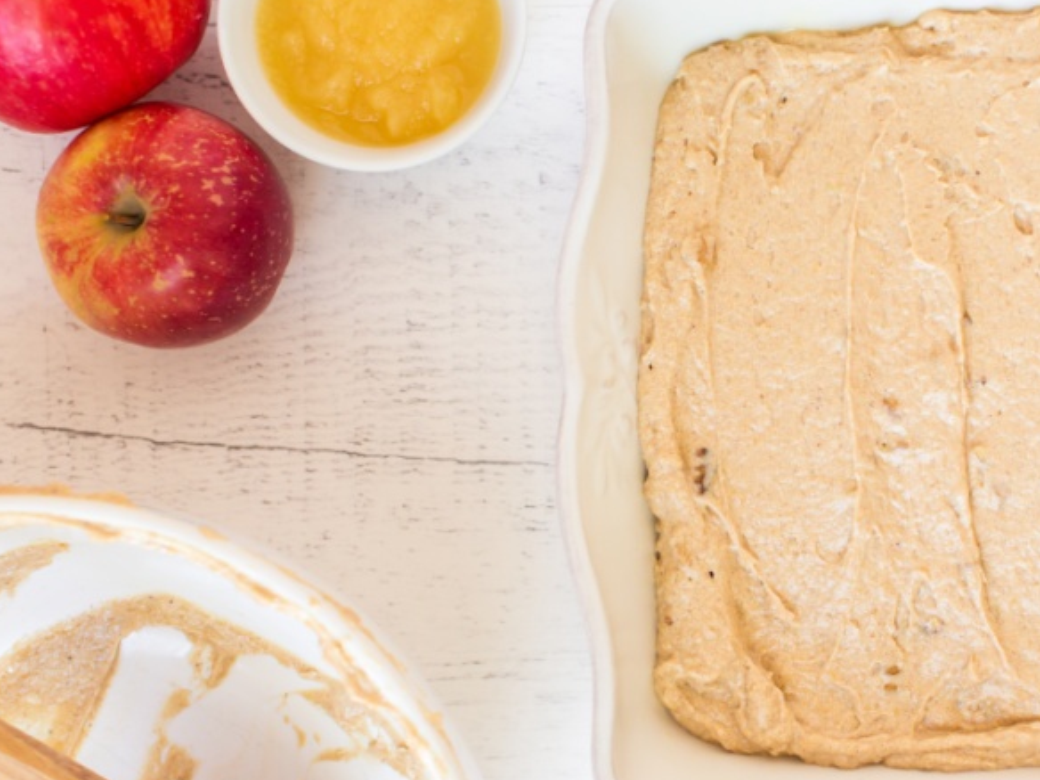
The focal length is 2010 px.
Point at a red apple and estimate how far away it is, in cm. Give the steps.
Pixel: (164, 227)
Edges: (40, 191), (289, 260)
Apparent size = √((289 - 40)² + (260 - 191)²) = 258 px
Physical size ≈ 6.9 cm
Distance from the camera = focal length · physical size / apparent size = 2010 · 6.9 / 258 = 53.8 cm
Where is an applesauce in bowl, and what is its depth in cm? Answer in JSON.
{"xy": [371, 20], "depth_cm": 54.3}
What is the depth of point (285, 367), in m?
0.58
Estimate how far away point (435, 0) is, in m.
0.55
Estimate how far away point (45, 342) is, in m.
0.57
